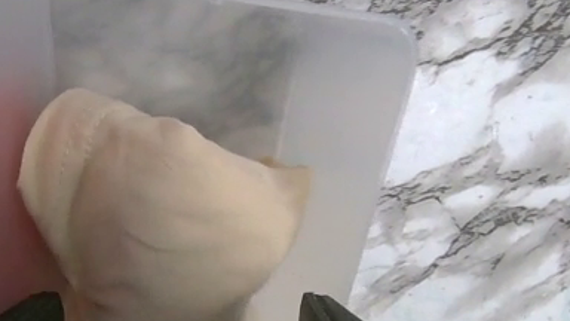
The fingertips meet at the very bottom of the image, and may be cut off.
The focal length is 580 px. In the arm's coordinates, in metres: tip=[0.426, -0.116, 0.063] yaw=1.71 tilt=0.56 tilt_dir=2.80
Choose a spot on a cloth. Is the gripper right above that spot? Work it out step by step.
Cloth: at (166, 228)
Spot straight below the gripper: (180, 308)
Error right in the image ~ -0.005 m
Error up in the image ~ 0.025 m
Image right, in the arm's axes = (cos(yaw), sin(yaw)) = (cos(1.71), sin(1.71)) = (-0.139, 0.990)
Image up, in the arm's axes = (-sin(yaw), cos(yaw)) = (-0.990, -0.139)
Move = error right * image right + error up * image up = -0.005 * (-0.139, 0.990) + 0.025 * (-0.990, -0.139) = (-0.024, -0.008) m
Goal = tip + move = (0.426, -0.116) + (-0.024, -0.008) = (0.402, -0.124) m
Length of the move = sqrt((-0.024)**2 + (-0.008)**2) = 0.025 m
Lined up (within 0.02 m)? 0.025 >= 0.02, so no
